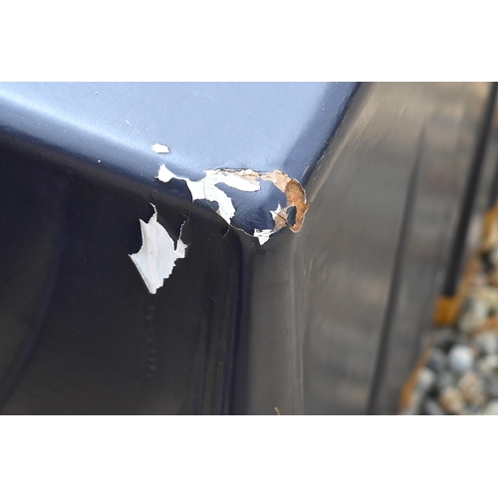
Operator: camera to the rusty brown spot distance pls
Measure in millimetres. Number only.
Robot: 576
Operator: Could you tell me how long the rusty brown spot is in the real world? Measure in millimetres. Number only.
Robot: 36
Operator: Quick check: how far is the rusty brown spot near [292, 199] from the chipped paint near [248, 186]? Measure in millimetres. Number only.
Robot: 26
